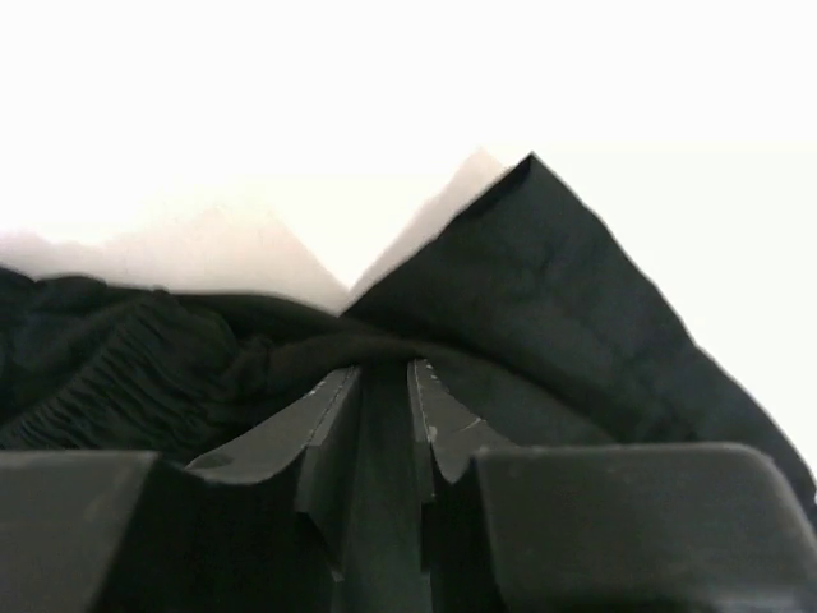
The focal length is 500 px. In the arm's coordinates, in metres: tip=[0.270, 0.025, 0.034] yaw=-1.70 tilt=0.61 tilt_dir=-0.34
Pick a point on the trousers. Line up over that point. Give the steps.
Trousers: at (562, 308)
Where the gripper would land: (391, 364)
Gap right in the picture ≈ 0.060 m
Gap up in the picture ≈ 0.011 m
Picture right, in the arm's axes = (cos(yaw), sin(yaw)) = (cos(-1.70), sin(-1.70)) = (-0.129, -0.992)
Picture up, in the arm's axes = (-sin(yaw), cos(yaw)) = (0.992, -0.129)
Move = gap right × picture right + gap up × picture up = 0.060 × (-0.129, -0.992) + 0.011 × (0.992, -0.129) = (0.003, -0.061) m
Goal = tip + move = (0.270, 0.025) + (0.003, -0.061) = (0.273, -0.036) m
Distance to move = √(0.003² + (-0.061)²) = 0.061 m
Lined up to begin with (within 0.02 m)? 0.061 ≥ 0.02, so no
